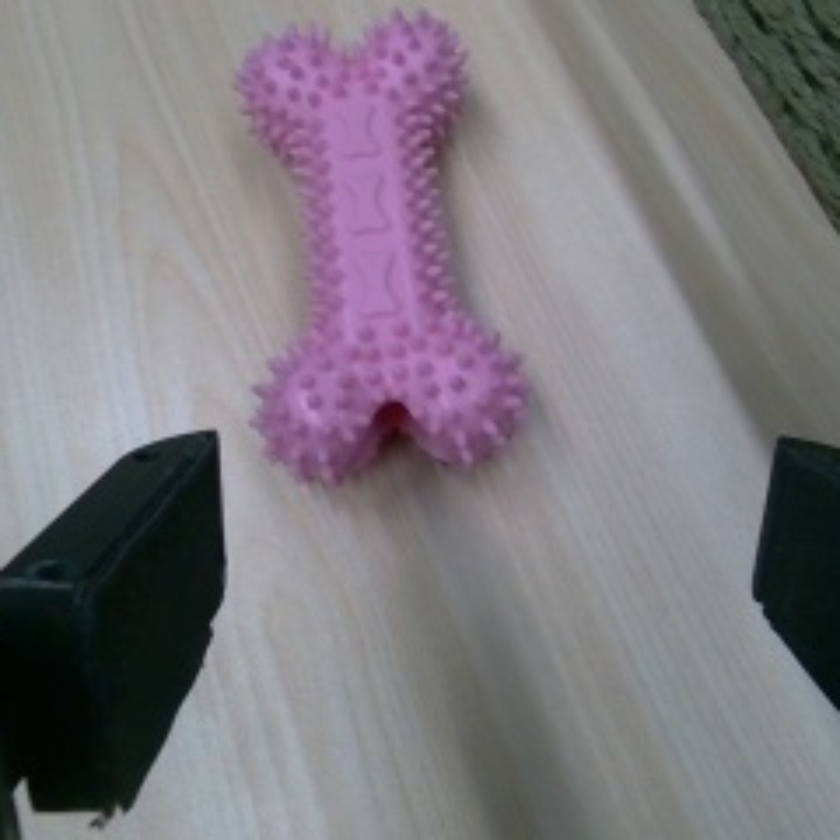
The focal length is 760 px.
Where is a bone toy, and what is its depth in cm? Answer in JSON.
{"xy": [386, 246], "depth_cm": 16.7}
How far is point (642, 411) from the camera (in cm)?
18.0
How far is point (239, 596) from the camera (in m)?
0.17
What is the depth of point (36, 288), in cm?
20.2
